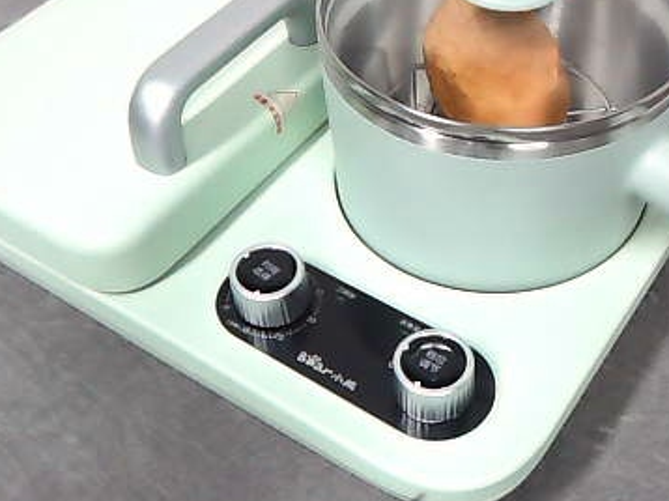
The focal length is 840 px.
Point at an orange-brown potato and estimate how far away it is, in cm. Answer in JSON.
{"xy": [498, 73], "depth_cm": 34.0}
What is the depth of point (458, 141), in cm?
30.9
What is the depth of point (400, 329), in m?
0.36
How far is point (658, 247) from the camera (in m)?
0.39
